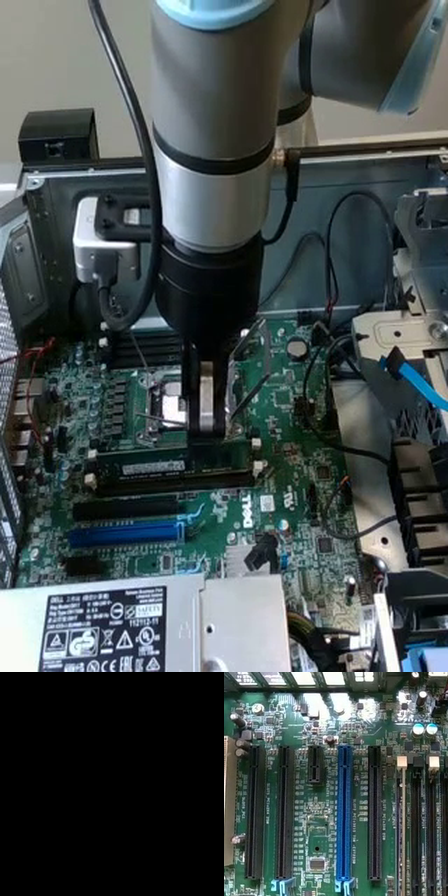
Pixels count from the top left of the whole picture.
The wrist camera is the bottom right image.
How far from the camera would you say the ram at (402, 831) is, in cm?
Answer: 19.0
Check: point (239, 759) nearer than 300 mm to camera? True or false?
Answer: True.
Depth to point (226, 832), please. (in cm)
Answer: 20.0
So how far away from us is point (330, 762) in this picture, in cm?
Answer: 21.0
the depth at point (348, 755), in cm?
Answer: 20.0
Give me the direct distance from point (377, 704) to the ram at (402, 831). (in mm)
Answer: 93
